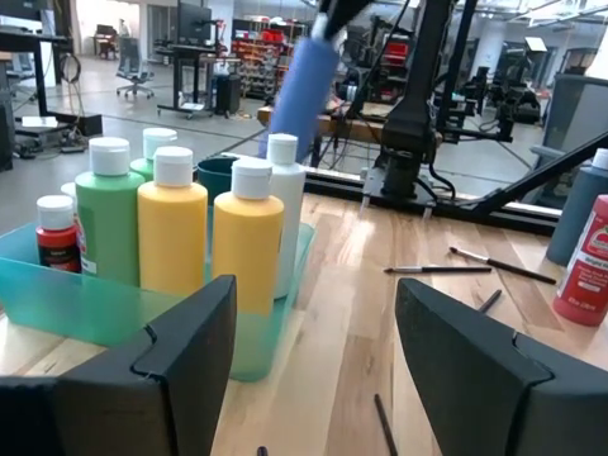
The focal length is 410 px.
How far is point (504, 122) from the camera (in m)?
2.666
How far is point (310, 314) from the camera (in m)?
0.427
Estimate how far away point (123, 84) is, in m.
4.736
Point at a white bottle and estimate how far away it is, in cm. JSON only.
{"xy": [288, 177], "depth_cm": 37.5}
